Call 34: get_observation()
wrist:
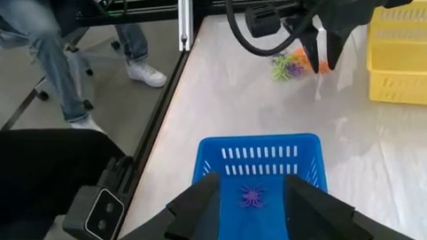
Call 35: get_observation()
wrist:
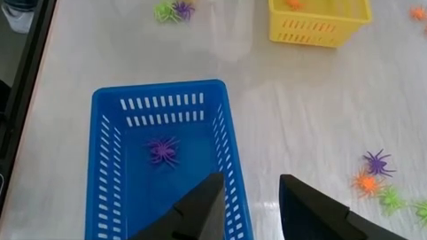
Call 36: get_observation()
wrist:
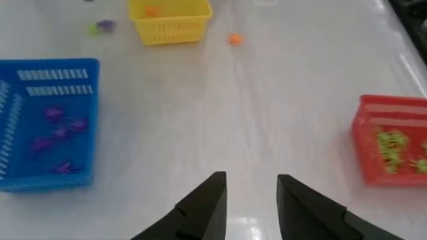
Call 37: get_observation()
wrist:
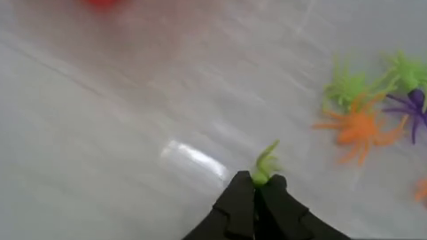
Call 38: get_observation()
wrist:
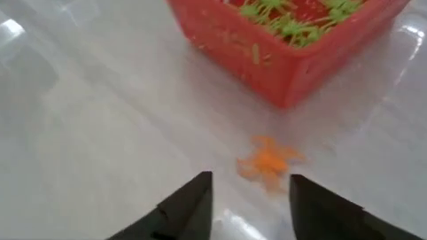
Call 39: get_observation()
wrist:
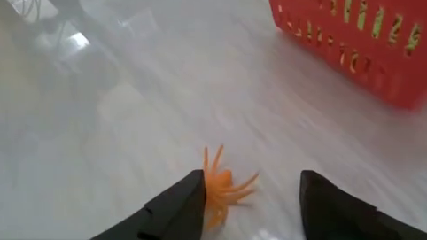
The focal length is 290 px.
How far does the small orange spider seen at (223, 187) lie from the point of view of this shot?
11.4 centimeters
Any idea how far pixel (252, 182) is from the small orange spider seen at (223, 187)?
1.2 centimeters
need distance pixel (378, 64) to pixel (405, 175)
4.7 centimeters
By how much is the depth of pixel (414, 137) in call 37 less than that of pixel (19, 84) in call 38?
7.1 centimeters
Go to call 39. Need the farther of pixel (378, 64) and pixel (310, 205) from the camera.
pixel (378, 64)
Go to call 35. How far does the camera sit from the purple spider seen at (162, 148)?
28.1 centimeters
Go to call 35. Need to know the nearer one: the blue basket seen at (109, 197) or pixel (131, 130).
the blue basket seen at (109, 197)
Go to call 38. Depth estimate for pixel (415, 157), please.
14.3 centimeters
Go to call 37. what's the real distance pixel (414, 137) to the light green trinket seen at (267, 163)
6.9 centimeters
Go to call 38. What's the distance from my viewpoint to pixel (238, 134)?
16.0 centimeters
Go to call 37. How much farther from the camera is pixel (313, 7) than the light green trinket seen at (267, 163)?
2.8 centimeters
